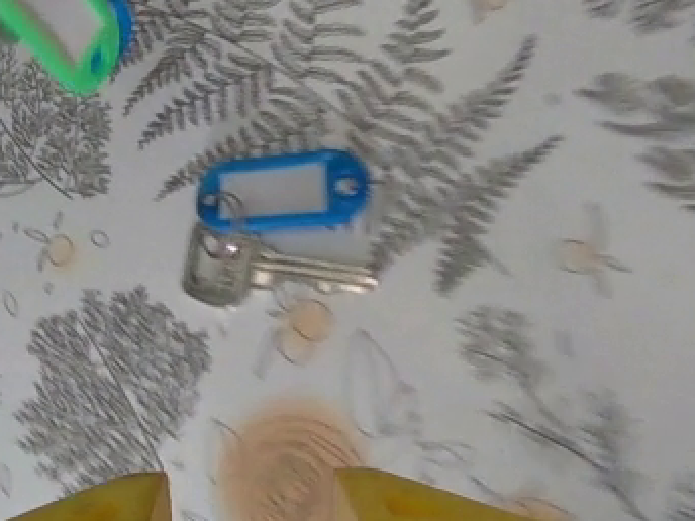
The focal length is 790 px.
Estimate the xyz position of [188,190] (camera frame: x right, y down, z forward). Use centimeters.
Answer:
(-4.6, -2.0, 22.4)

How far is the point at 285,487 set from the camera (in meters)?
0.20

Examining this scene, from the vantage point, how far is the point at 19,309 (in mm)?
229

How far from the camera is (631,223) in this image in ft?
0.65

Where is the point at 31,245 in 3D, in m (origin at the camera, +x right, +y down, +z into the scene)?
(-0.097, -0.004, 0.233)

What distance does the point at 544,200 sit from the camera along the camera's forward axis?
0.20 metres

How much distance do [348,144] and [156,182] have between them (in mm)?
58

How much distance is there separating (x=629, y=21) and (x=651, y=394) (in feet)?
0.30

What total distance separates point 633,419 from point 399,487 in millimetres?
120

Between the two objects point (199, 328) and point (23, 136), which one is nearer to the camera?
point (199, 328)

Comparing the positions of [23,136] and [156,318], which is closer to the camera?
[156,318]

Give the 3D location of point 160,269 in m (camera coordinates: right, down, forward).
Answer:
(-0.054, 0.003, 0.222)

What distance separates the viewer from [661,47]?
0.670ft

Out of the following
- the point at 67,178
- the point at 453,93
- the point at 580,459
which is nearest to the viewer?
the point at 580,459

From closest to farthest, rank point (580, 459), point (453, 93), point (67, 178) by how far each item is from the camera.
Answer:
1. point (580, 459)
2. point (453, 93)
3. point (67, 178)

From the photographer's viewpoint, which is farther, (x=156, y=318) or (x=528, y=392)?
(x=156, y=318)

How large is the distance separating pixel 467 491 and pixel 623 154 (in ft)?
0.29

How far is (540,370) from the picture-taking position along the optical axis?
0.645ft

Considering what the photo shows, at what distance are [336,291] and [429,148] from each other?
0.148ft

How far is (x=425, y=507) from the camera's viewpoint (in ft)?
0.27

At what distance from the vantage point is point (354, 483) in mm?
87

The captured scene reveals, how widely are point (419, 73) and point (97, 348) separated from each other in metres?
0.12

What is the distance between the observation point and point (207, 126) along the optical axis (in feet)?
0.74
